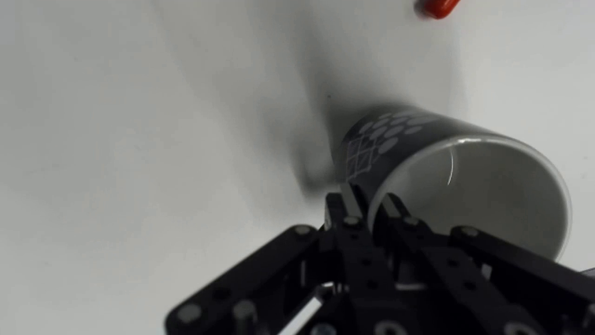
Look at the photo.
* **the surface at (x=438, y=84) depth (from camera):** 23.8 cm
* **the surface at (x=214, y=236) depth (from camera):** 27.9 cm
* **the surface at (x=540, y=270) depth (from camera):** 10.3 cm
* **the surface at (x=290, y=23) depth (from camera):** 21.9 cm
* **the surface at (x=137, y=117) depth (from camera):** 24.0 cm
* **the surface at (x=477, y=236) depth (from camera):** 11.9 cm
